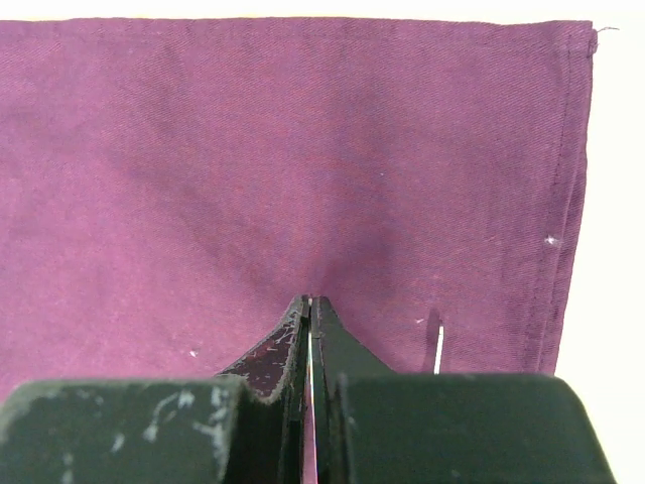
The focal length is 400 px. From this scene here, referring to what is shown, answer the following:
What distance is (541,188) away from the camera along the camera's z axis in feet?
0.450

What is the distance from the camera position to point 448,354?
0.157 meters

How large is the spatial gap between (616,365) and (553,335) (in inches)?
1.05

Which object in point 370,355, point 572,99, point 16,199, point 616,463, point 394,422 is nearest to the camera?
point 394,422

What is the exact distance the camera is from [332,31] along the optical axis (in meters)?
0.138

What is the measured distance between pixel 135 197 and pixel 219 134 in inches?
1.85

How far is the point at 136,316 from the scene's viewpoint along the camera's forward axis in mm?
181

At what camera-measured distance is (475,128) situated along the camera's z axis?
137 mm

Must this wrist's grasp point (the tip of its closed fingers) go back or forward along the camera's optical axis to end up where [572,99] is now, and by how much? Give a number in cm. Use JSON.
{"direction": "back", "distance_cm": 1.9}

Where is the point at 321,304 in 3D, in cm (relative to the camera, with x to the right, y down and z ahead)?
(0.0, 1.9, 12.9)

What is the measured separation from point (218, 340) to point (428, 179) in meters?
0.112

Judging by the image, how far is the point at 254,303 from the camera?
0.551 ft

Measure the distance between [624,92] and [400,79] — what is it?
7.2 centimetres

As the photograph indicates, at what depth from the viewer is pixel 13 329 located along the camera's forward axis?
7.75 inches

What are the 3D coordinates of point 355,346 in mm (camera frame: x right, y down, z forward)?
(8, 24, 93)

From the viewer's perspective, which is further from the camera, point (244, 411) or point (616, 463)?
point (616, 463)

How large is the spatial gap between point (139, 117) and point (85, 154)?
31 millimetres

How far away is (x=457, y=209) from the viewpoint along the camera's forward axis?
144mm

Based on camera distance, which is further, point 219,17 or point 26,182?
point 26,182

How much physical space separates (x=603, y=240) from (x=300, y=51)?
127mm

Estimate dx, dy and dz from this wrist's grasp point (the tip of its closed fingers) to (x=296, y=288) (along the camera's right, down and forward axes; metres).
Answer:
(-0.007, -0.002, 0.014)

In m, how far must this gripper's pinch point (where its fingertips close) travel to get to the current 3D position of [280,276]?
0.021

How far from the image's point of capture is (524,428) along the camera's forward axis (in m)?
0.031

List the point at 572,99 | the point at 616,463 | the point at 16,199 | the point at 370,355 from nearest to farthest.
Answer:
the point at 370,355 → the point at 572,99 → the point at 616,463 → the point at 16,199

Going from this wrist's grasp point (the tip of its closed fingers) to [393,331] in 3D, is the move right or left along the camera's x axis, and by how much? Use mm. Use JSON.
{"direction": "right", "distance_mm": 32}

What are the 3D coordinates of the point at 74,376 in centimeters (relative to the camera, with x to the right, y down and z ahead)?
(-12.5, 6.6, 19.7)
